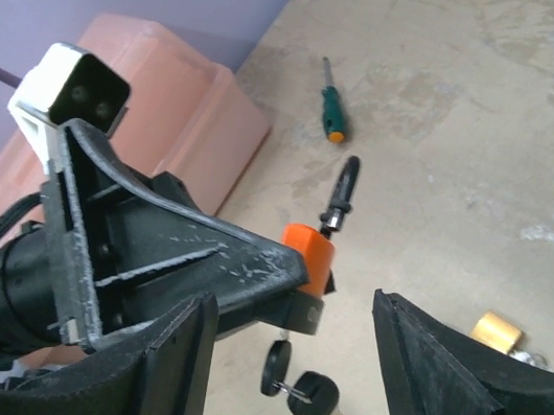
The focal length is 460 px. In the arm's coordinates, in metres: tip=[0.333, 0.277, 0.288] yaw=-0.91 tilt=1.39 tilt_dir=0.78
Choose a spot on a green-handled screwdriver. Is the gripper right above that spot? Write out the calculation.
Green-handled screwdriver: pixel (331, 114)
Spot straight below the gripper: (500, 393)
Error right in the picture ≈ -0.118 m
Error up in the picture ≈ 0.318 m
Picture right, in the arm's axes = (cos(yaw), sin(yaw)) = (cos(-0.91), sin(-0.91)) = (0.614, -0.790)
Picture up, in the arm's axes = (-sin(yaw), cos(yaw)) = (0.790, 0.614)
Move = error right · picture right + error up · picture up = -0.118 · (0.614, -0.790) + 0.318 · (0.790, 0.614) = (0.179, 0.288) m
Target = tip + move = (0.333, 0.277) + (0.179, 0.288) = (0.512, 0.565) m
Length of the move = √(0.179² + 0.288²) = 0.339 m
Lined up (within 0.02 m)? 0.339 ≥ 0.02, so no
